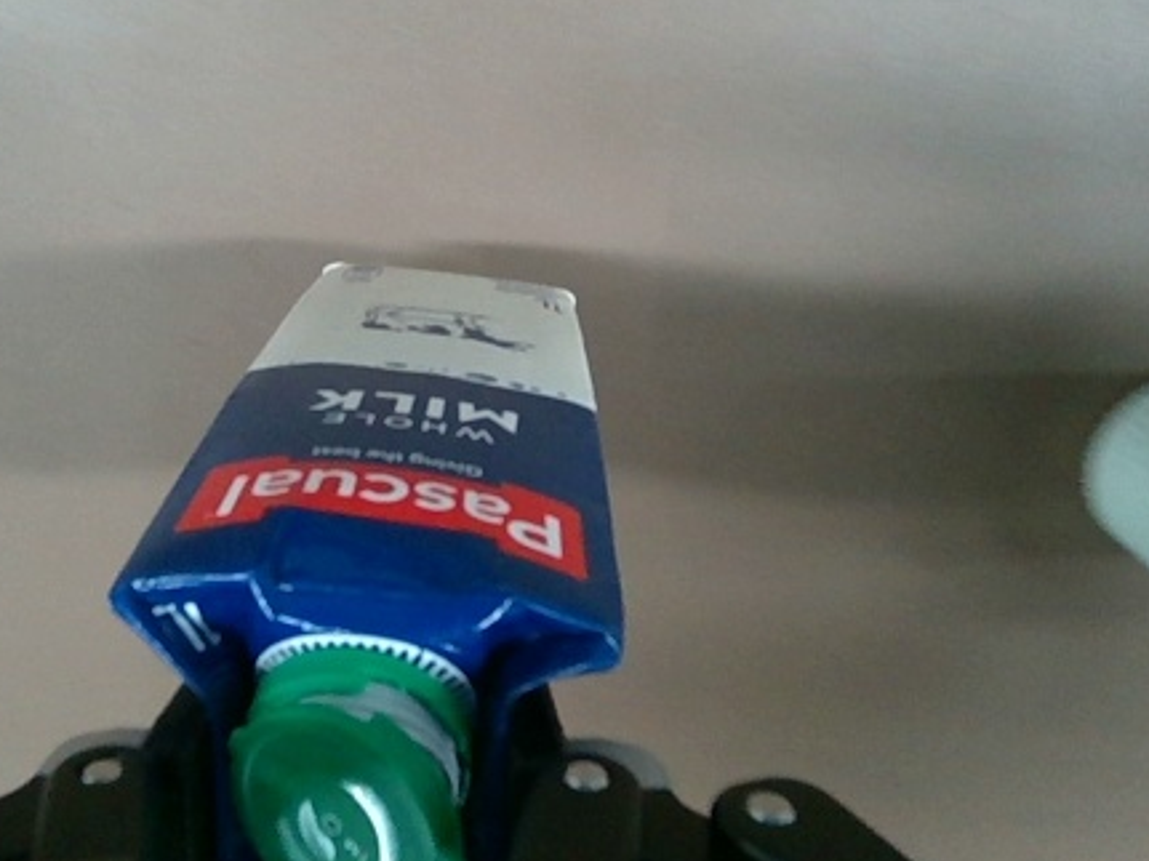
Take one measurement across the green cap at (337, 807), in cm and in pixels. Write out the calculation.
Real size ≈ 2.8 cm
Endpoints: (240, 814), (460, 800)
Size in the image = √((460 - 240)² + (814 - 800)²) = 220 px
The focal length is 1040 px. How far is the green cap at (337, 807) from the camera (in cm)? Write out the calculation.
Distance = focal length · real size / size in the image = 1040 · 2.8 / 220 = 13.2 cm
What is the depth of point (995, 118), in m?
0.355
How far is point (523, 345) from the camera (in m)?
0.231
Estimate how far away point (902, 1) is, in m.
0.345
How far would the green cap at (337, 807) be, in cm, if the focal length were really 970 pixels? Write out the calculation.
Distance = focal length · real size / size in the image = 970 · 2.8 / 220 = 12.3 cm
